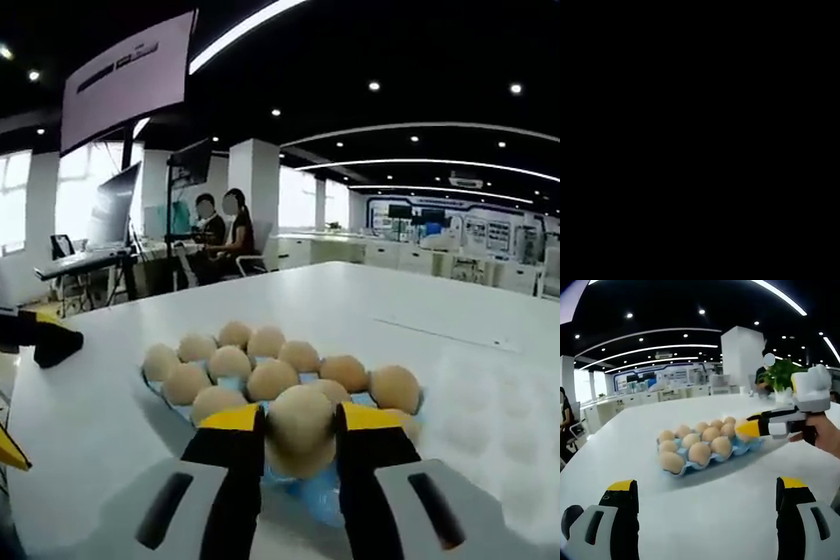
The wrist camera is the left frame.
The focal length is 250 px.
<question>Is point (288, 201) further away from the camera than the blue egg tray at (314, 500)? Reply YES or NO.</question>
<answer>YES</answer>
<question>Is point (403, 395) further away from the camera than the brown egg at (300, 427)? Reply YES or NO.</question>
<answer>YES</answer>
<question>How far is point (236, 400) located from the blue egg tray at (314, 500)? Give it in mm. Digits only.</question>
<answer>81</answer>
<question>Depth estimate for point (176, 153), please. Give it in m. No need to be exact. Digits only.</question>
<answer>1.66</answer>
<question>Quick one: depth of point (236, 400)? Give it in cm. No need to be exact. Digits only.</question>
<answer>15</answer>
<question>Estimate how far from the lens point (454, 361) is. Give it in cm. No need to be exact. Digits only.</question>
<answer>26</answer>
